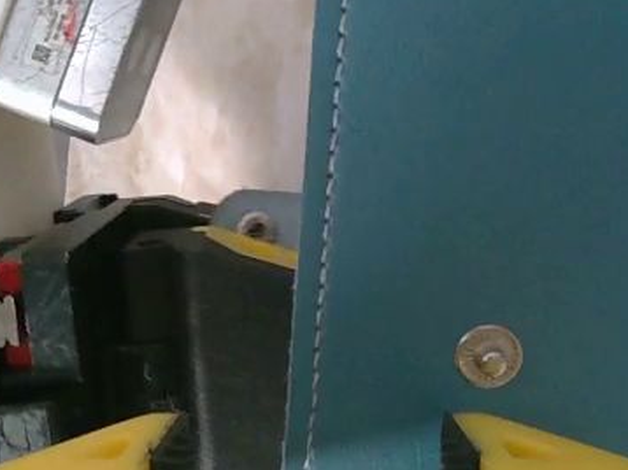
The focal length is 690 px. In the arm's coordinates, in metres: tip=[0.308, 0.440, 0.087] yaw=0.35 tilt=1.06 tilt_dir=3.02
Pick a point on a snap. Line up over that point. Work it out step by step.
Snap: pixel (490, 356)
Spot straight below the gripper: (317, 447)
Error right in the image ≈ 0.017 m
Error up in the image ≈ 0.015 m
Image right, in the arm's axes = (cos(yaw), sin(yaw)) = (cos(0.35), sin(0.35)) = (0.939, 0.343)
Image up, in the arm's axes = (-sin(yaw), cos(yaw)) = (-0.343, 0.939)
Move = error right × image right + error up × image up = 0.017 × (0.939, 0.343) + 0.015 × (-0.343, 0.939) = (0.011, 0.020) m
New position = tip + move = (0.308, 0.440) + (0.011, 0.020) = (0.319, 0.460) m
Length of the move = √(0.011² + 0.020²) = 0.023 m
Lined up already (within 0.02 m)? 0.023 ≥ 0.02, so no
